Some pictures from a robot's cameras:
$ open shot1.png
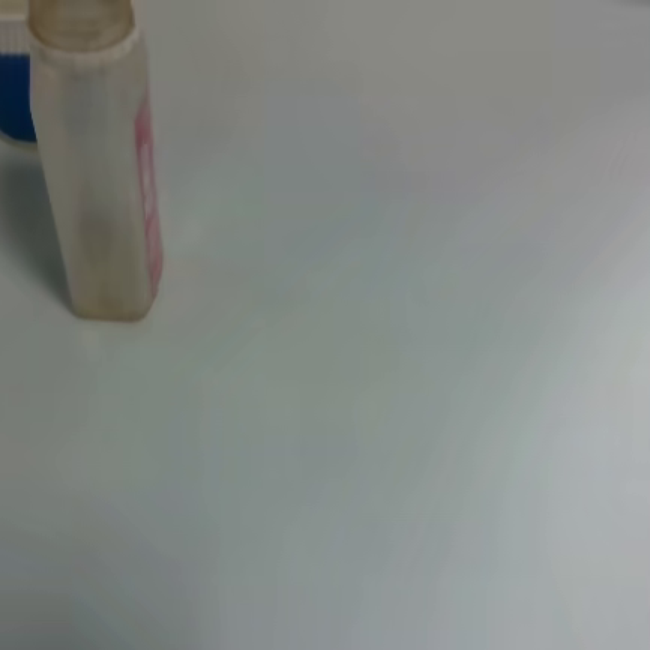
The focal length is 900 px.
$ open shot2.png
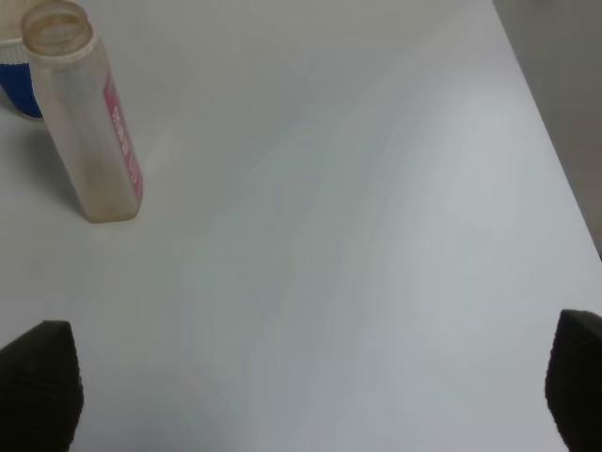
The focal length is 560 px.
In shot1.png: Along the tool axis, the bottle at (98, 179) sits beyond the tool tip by 262 mm.
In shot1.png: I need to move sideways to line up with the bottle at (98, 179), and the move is 68 mm left.
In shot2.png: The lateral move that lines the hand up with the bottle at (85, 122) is 133 mm left.
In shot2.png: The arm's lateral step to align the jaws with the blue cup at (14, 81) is 224 mm left.
